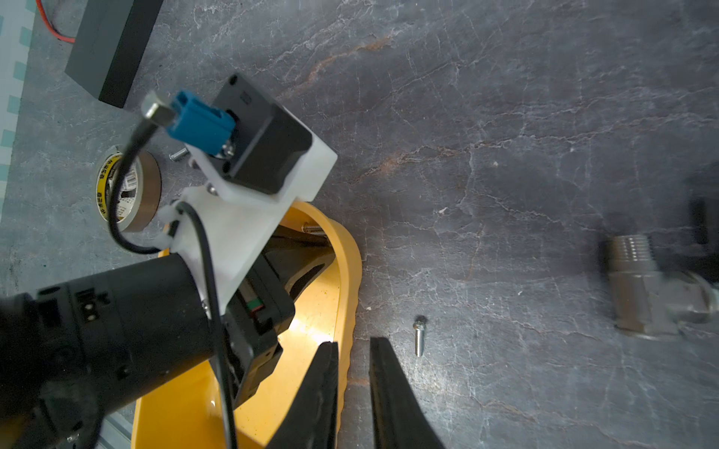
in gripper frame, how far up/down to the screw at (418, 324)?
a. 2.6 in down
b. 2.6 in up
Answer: a
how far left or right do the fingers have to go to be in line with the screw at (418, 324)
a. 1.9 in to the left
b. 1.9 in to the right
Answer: b
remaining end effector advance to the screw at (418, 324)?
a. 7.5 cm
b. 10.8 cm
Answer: a
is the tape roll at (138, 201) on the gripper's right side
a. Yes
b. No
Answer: b
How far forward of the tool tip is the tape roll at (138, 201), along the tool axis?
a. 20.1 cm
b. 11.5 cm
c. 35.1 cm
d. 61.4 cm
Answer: a
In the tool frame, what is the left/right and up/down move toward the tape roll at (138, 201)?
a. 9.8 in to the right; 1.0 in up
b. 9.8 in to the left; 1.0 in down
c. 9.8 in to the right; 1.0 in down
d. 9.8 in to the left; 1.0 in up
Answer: b
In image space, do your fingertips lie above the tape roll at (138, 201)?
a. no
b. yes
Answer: a
